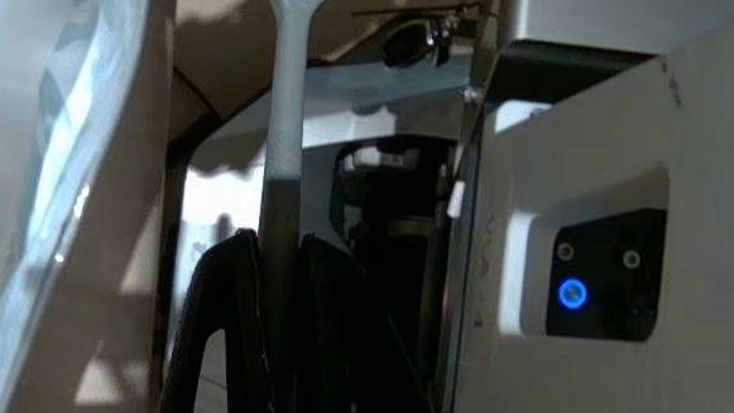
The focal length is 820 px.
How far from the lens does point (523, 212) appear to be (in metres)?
0.426

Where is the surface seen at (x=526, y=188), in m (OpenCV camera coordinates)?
(0.073, -0.007, 0.421)

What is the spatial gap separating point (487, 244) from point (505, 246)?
27 millimetres

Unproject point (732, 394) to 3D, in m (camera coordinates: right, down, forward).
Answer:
(0.098, 0.053, 0.244)

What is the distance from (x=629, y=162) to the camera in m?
0.323

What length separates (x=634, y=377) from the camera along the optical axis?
0.965 ft

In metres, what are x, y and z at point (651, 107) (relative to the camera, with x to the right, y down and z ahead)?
(0.096, -0.033, 0.316)

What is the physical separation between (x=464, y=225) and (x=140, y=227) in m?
0.241

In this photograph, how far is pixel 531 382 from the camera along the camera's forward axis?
0.377m

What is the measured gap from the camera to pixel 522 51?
1.575 ft

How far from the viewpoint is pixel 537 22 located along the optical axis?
478 millimetres

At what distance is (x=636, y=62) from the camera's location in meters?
0.488

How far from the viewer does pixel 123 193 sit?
0.943 ft

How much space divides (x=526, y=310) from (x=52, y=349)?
0.248 metres

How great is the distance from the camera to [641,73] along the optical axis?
12.83 inches

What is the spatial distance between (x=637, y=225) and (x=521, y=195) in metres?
0.105

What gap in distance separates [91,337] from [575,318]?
0.300 metres
